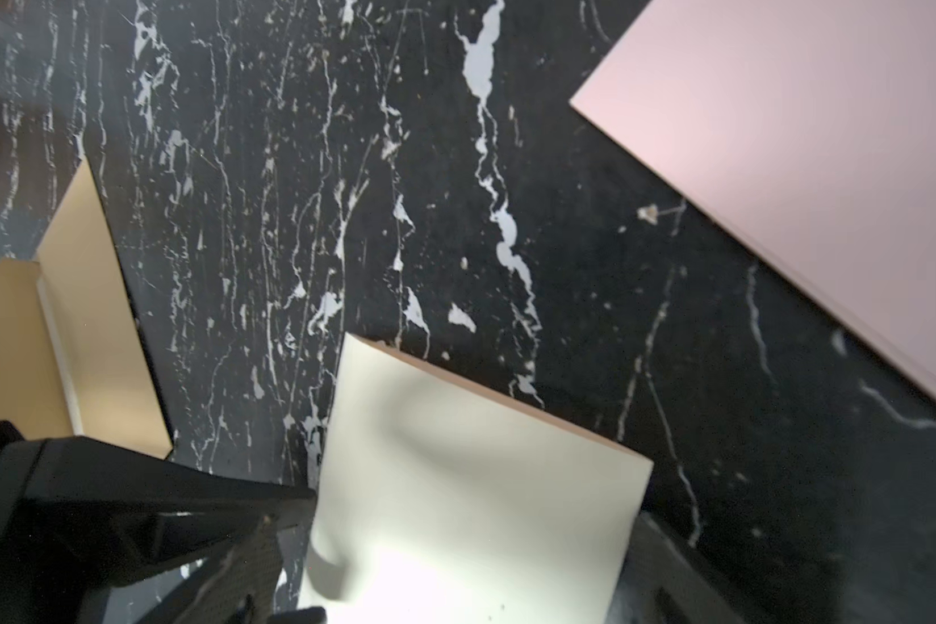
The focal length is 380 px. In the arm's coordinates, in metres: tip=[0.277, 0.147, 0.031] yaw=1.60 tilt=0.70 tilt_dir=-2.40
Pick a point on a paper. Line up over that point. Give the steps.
Paper: pixel (477, 504)
Where the gripper would land: (490, 504)
Offset right in the image ≈ -0.004 m
Offset up in the image ≈ -0.001 m
Image right, in the arm's axes = (cos(yaw), sin(yaw)) = (cos(1.60), sin(1.60)) = (-0.029, 1.000)
Image up, in the arm's axes = (-sin(yaw), cos(yaw)) = (-1.000, -0.029)
Move = offset right × image right + offset up × image up = -0.004 × (-0.029, 1.000) + (-0.001) × (-1.000, -0.029) = (0.001, -0.004) m
Target = tip + move = (0.277, 0.147) + (0.001, -0.004) = (0.278, 0.143) m
Length of the move = √(0.001² + (-0.004)²) = 0.004 m
Already lined up (within 0.02 m)? 0.004 < 0.02, so yes
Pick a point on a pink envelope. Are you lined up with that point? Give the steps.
Pink envelope: pixel (814, 100)
Where the gripper would land: (490, 504)
Offset right in the image ≈ 0.076 m
Offset up in the image ≈ 0.095 m
Image right, in the arm's axes = (cos(yaw), sin(yaw)) = (cos(1.60), sin(1.60)) = (-0.029, 1.000)
Image up, in the arm's axes = (-sin(yaw), cos(yaw)) = (-1.000, -0.029)
Move = offset right × image right + offset up × image up = 0.076 × (-0.029, 1.000) + 0.095 × (-1.000, -0.029) = (-0.097, 0.073) m
Target = tip + move = (0.277, 0.147) + (-0.097, 0.073) = (0.180, 0.220) m
Length of the move = √((-0.097)² + 0.073²) = 0.121 m
Lined up (within 0.02 m)? 0.121 ≥ 0.02, so no
